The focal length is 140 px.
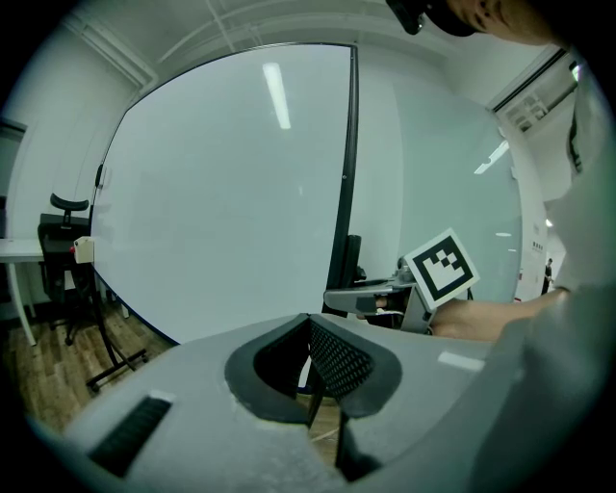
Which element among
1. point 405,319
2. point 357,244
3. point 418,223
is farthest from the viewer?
point 418,223

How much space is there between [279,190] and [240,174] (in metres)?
0.078

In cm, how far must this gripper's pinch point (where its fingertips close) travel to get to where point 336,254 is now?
11.1

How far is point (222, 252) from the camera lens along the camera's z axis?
0.227 m

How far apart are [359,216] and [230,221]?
0.615 m

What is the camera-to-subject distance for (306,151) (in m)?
0.226

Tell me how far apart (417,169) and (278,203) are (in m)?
0.833

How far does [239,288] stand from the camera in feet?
0.747

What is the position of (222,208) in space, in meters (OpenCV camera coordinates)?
(-0.147, -0.062, 0.227)

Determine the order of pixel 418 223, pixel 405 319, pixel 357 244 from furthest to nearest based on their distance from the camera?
pixel 418 223 → pixel 357 244 → pixel 405 319

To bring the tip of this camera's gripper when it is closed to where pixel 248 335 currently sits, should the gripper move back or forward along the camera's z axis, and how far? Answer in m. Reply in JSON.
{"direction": "back", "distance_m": 0.041}

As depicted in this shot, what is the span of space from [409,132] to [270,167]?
0.998 metres

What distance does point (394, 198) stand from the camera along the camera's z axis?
26.93 inches

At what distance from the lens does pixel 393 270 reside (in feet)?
2.236

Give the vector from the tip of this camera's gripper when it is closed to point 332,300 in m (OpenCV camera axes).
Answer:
(0.027, 0.028, 0.089)

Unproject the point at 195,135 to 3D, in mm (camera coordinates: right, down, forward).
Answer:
(-252, -245, 231)

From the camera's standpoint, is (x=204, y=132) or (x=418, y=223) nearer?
(x=204, y=132)

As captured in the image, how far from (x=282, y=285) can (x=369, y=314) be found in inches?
5.41

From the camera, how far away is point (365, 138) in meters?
0.688

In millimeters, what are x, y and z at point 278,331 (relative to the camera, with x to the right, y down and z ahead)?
(-17, 51, 76)

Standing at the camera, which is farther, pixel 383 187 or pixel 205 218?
pixel 383 187

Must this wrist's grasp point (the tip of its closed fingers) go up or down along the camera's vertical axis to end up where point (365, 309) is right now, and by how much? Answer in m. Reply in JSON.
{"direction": "down", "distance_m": 0.033}

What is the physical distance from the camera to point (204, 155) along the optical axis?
0.229 m

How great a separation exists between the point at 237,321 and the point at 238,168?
0.887ft

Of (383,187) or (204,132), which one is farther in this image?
(383,187)

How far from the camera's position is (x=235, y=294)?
22.7 cm

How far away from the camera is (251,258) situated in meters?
0.228
